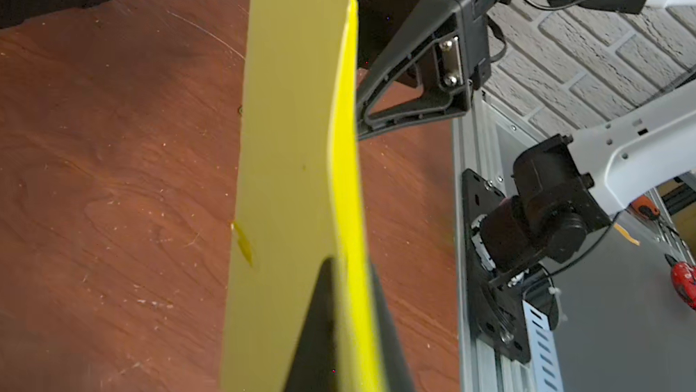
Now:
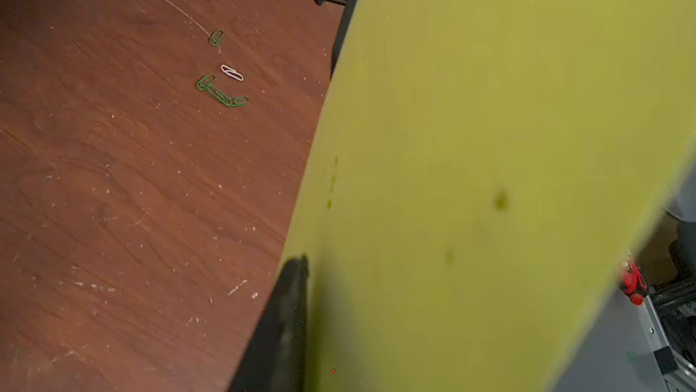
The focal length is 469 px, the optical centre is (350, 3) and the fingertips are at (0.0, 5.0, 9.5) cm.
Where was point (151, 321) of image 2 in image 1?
[207, 335]
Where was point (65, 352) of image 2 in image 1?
[132, 364]
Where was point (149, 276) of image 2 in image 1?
[204, 293]
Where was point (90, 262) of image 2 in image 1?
[150, 280]
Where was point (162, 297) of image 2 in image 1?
[216, 313]
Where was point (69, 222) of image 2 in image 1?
[129, 244]
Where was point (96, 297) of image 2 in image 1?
[156, 313]
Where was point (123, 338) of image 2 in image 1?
[182, 351]
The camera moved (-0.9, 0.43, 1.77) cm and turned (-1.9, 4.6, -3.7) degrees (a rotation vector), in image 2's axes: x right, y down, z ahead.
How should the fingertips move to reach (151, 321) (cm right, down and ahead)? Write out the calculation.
In image 1: (207, 335)
Lens distortion: small, but non-square pixels can throw off triangulation
Depth ≈ 28.6 cm
Right of the camera ≈ -12.1 cm
Down from the camera ≈ 18.1 cm
Offset = (right, down, depth) - fingertips = (-12.1, 18.1, 28.6) - (0.0, 5.0, 9.5) = (-12.1, 13.1, 19.1) cm
Between the fingers? no
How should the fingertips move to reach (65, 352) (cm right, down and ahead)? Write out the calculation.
In image 1: (132, 364)
Lens distortion: small, but non-square pixels can throw off triangulation
Depth ≈ 25.0 cm
Right of the camera ≈ -15.2 cm
Down from the camera ≈ 17.4 cm
Offset = (right, down, depth) - fingertips = (-15.2, 17.4, 25.0) - (0.0, 5.0, 9.5) = (-15.2, 12.4, 15.5) cm
Between the fingers? no
